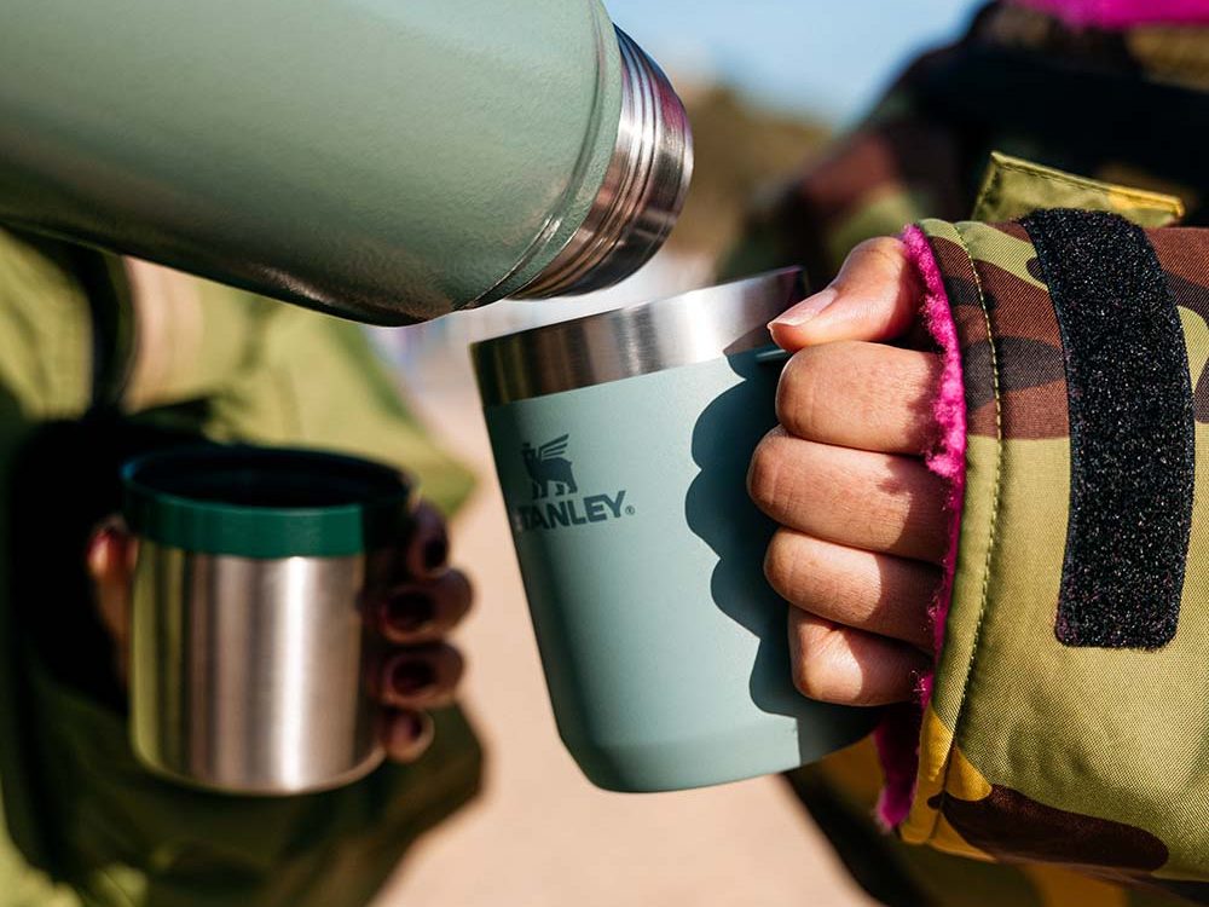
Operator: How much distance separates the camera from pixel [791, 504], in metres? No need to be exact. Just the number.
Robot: 0.39
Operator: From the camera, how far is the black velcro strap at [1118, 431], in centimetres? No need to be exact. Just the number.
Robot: 37
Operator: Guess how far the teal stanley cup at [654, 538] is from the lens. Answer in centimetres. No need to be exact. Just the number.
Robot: 40
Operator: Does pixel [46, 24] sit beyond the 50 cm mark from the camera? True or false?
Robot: False
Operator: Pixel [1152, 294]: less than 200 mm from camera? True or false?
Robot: False
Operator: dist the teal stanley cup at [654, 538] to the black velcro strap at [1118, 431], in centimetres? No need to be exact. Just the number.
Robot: 10
